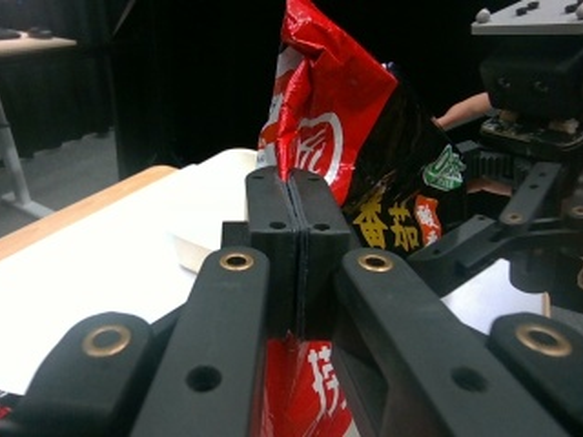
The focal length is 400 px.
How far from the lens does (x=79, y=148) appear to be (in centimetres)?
228.1

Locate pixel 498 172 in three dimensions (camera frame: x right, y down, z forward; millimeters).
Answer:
(109, -25, 220)

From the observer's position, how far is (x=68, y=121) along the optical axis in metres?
2.22

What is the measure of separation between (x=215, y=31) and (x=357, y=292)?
54.36 inches

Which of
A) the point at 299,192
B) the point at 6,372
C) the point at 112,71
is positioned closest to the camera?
the point at 299,192

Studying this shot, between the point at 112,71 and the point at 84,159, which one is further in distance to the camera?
the point at 84,159

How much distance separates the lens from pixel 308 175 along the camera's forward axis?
0.12 m

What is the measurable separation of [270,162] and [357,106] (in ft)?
0.12

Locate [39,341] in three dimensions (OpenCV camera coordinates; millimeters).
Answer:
(-215, 105, 316)

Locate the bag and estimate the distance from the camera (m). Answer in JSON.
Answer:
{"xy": [336, 128], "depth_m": 0.138}

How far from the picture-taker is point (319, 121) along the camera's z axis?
0.441ft

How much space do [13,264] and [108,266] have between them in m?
0.10

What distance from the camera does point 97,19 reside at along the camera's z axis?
7.024 feet

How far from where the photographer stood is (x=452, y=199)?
0.19 metres

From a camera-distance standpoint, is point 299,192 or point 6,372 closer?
point 299,192

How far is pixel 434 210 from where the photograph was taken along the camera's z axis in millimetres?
185

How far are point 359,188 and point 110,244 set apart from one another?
0.38 m

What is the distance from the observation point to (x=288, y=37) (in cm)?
11.7
